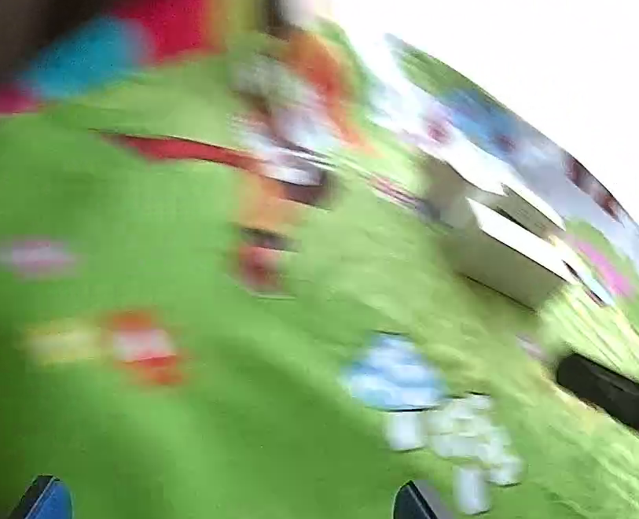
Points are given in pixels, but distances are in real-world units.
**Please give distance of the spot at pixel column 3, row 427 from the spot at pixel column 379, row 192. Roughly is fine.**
29 cm

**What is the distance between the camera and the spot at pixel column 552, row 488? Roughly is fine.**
21 cm

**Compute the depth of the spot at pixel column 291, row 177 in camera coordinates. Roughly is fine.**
31 cm

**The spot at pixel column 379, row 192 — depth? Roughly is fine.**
35 cm

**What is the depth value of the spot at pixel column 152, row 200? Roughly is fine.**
20 cm

